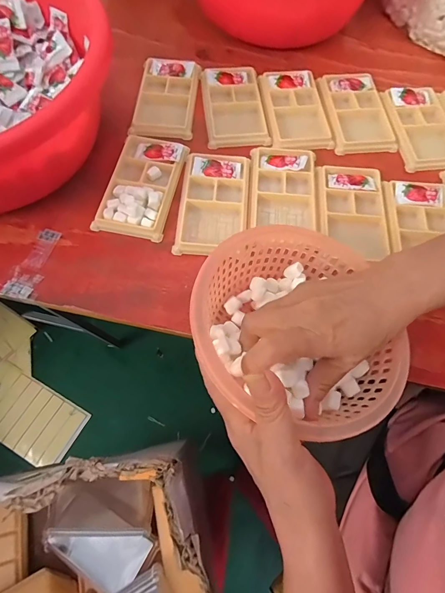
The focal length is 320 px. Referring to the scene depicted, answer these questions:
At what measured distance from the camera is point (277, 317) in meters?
0.237

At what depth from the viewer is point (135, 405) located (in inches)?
36.03

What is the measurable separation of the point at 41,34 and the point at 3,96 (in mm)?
93

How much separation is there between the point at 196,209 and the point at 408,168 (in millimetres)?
270

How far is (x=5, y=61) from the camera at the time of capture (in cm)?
37.0

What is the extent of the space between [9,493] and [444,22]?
75.4 cm

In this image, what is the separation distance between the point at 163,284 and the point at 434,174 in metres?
0.363

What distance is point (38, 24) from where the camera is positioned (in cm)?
38.3

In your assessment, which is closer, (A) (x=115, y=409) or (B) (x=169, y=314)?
(B) (x=169, y=314)

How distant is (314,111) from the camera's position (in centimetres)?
42.2

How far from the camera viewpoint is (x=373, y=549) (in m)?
0.288

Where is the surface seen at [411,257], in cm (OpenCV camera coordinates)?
(14.2, -3.0, 24.1)

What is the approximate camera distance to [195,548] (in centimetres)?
25.7

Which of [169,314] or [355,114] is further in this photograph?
[355,114]

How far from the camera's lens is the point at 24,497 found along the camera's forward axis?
0.896ft

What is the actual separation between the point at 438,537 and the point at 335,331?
13.3 centimetres

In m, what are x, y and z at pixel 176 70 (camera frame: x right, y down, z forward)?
(-0.062, -0.306, 0.434)

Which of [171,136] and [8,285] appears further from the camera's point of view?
[171,136]

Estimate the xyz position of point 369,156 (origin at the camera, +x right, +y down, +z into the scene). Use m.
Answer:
(0.185, -0.177, 0.404)

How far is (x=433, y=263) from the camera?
235mm

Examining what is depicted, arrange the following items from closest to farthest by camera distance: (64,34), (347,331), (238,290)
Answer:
(347,331) < (238,290) < (64,34)

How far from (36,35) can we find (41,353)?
2.589ft

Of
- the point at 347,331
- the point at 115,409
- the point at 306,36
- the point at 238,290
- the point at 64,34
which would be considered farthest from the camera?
the point at 115,409
